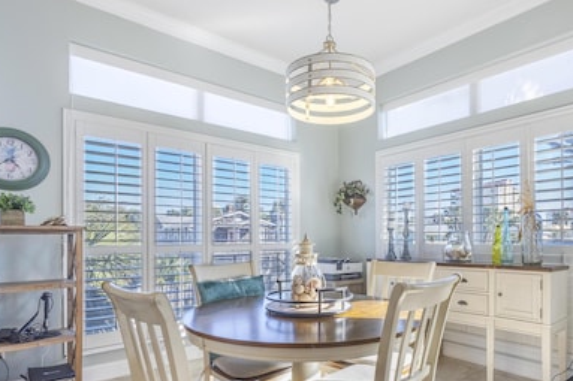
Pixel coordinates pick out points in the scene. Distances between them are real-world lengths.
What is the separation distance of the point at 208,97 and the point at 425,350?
321 centimetres

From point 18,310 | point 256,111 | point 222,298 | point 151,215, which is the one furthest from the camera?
point 256,111

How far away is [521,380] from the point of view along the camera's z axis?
260 centimetres

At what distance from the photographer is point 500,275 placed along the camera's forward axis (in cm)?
257

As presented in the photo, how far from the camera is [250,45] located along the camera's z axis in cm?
406

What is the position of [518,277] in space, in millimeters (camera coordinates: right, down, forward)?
(1646, 612, 2458)

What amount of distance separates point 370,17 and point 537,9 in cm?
133

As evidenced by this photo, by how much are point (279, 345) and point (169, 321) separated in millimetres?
394

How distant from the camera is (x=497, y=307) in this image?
256 cm

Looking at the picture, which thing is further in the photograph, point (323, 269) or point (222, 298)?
point (323, 269)

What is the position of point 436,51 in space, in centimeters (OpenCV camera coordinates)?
(147, -133, 373)

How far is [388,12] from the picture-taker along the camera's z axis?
3354mm

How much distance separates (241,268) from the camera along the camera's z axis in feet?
8.88

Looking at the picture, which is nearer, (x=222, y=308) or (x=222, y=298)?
(x=222, y=308)

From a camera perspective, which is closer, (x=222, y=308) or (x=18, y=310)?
(x=222, y=308)

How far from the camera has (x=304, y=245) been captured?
6.19 feet

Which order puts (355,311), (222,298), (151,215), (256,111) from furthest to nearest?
(256,111), (151,215), (222,298), (355,311)

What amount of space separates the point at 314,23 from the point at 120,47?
5.33ft

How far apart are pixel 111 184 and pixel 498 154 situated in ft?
10.4

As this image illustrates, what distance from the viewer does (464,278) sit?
2.78 meters

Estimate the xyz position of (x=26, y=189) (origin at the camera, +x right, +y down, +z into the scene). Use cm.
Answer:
(-179, 2, 300)

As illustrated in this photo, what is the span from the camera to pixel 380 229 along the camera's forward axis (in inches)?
160

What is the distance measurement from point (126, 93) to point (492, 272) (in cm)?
328
